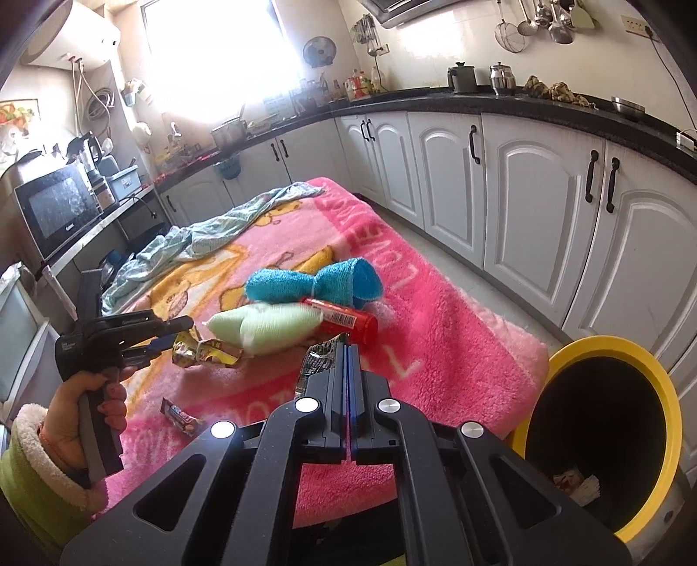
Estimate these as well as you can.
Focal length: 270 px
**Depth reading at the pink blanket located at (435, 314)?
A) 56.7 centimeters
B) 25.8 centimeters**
B

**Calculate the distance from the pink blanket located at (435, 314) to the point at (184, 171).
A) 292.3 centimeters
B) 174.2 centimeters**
B

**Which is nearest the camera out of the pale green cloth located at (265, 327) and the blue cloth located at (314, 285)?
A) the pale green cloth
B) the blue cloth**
A

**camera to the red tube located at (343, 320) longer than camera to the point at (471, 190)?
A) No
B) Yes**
A

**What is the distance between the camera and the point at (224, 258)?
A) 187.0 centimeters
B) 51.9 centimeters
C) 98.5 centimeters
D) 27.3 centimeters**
B

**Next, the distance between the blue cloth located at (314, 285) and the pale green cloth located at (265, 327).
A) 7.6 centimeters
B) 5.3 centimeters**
A

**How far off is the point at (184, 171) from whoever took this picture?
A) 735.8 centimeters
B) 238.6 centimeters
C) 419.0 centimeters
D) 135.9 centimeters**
D

